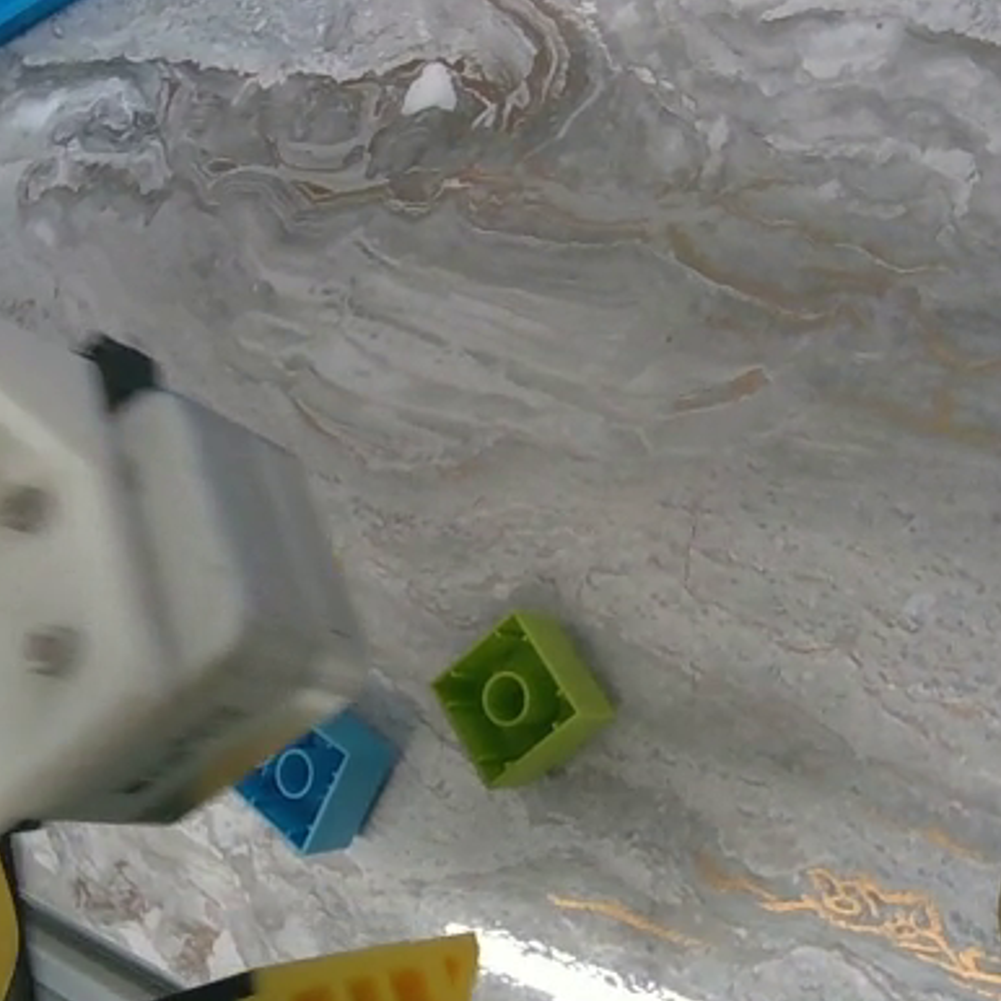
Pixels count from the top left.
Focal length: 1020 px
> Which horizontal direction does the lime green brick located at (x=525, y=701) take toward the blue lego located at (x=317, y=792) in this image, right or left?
Left.
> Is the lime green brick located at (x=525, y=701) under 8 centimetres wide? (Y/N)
Y.
